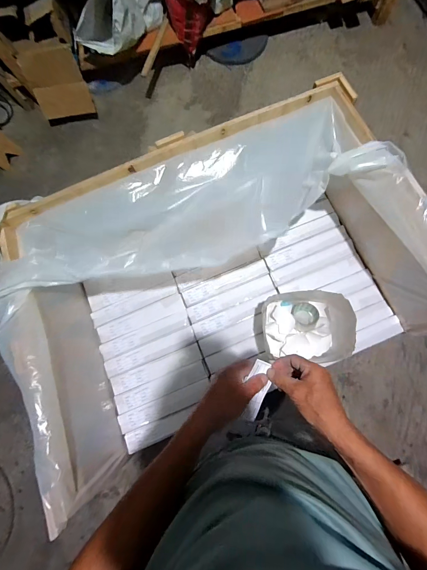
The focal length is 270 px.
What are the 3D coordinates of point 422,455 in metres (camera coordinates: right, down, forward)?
(0.982, 0.792, 1.258)

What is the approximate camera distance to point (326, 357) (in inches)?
34.09

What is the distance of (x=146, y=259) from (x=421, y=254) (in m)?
0.719

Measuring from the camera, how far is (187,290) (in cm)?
96.9

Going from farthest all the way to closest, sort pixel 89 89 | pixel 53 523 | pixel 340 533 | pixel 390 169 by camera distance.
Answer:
pixel 89 89
pixel 390 169
pixel 53 523
pixel 340 533

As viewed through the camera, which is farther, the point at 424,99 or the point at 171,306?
the point at 424,99

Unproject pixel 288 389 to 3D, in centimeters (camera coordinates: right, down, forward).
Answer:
(11.3, 15.3, 40.4)

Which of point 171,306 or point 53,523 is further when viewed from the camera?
point 171,306

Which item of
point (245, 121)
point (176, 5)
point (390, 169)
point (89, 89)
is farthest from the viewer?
point (89, 89)

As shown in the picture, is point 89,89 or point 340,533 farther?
point 89,89

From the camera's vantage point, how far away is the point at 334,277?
36.92 inches

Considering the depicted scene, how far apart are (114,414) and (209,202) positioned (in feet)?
2.447

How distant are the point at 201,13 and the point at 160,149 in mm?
1287

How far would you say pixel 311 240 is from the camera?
0.954 m

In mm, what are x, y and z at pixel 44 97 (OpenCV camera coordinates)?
(-944, -1062, 1526)

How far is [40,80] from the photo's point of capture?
1.472m

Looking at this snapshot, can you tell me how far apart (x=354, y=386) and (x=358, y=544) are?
1238 millimetres

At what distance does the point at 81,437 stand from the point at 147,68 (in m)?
1.800

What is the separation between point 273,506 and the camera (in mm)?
286

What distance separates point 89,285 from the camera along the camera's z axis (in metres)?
0.998

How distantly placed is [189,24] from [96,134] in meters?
0.802

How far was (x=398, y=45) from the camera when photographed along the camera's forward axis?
1.710 m

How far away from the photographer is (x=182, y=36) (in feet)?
4.783
